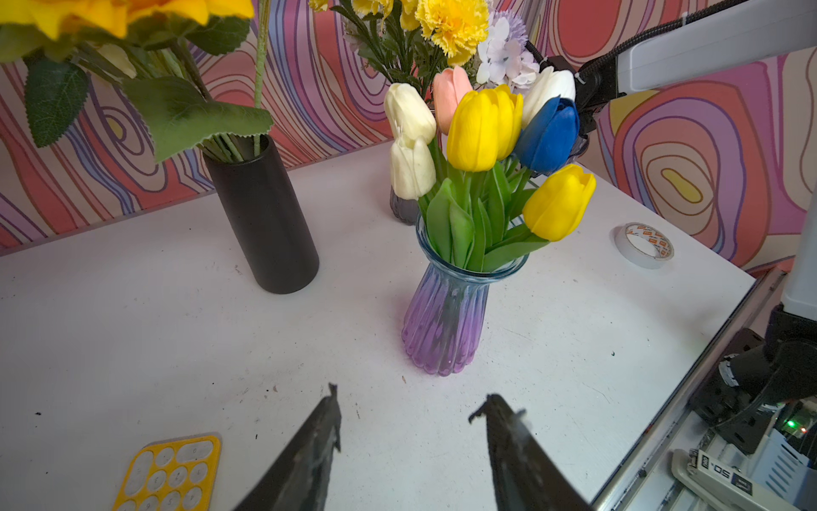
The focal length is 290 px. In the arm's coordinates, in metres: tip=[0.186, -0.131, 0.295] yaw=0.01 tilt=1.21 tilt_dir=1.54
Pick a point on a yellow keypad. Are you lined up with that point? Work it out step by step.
Yellow keypad: pixel (169, 474)
Spot straight below the gripper: (385, 490)
Gap right in the picture ~ -0.224 m
Gap up in the picture ~ 0.011 m
Picture right, in the arm's axes = (cos(yaw), sin(yaw)) = (cos(0.01), sin(0.01)) = (1.000, 0.010)
Picture up, in the arm's axes = (-sin(yaw), cos(yaw)) = (-0.010, 1.000)
Move = gap right * picture right + gap up * picture up = -0.224 * (1.000, 0.010) + 0.011 * (-0.010, 1.000) = (-0.224, 0.009) m
Target = tip + move = (0.186, -0.131) + (-0.224, 0.009) = (-0.038, -0.122) m
Length of the move = sqrt((-0.224)**2 + 0.009**2) = 0.224 m
Lined up (within 0.02 m)? 0.224 >= 0.02, so no
